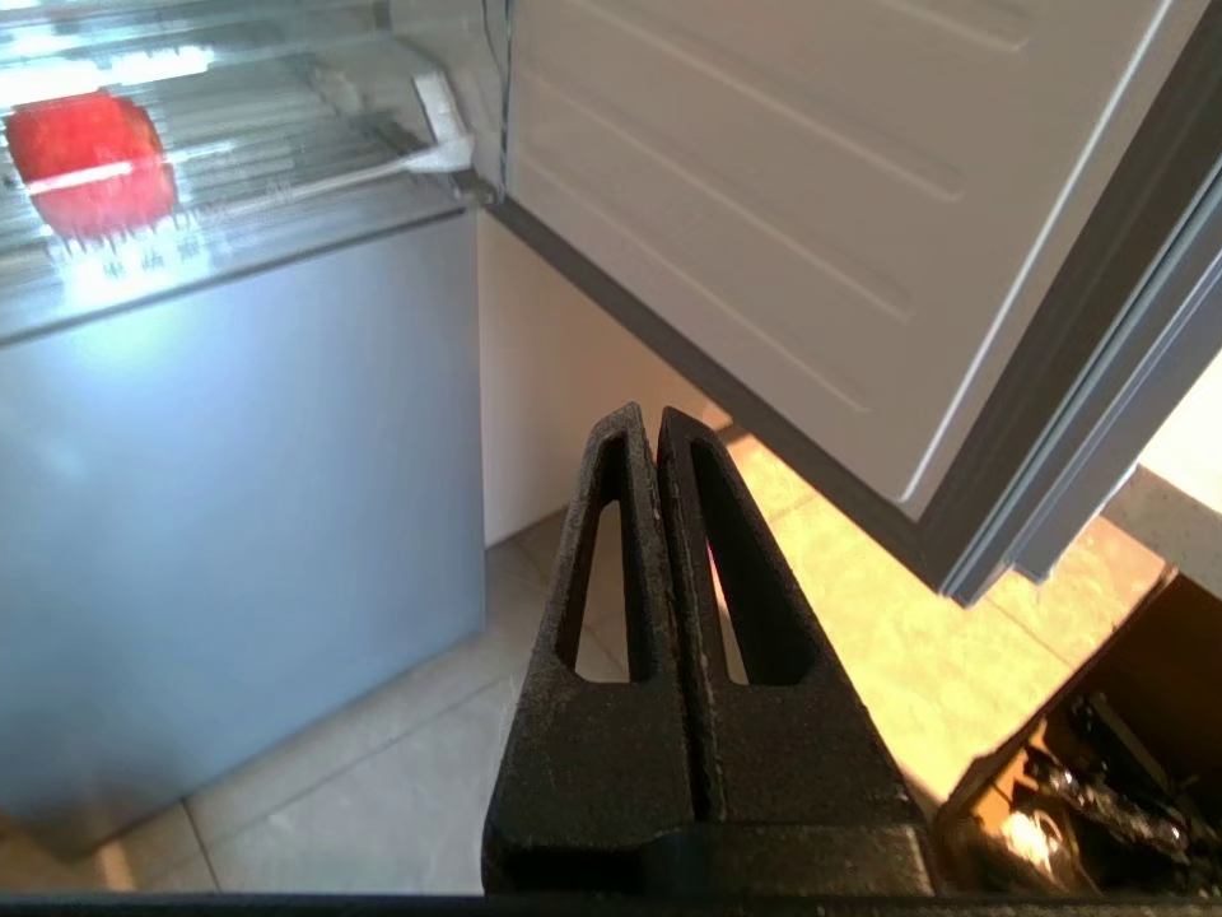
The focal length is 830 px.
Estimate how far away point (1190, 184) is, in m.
0.270
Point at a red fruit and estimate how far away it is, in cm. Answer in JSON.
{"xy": [91, 153], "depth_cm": 43.5}
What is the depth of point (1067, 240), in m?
0.303
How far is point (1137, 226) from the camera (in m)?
0.286
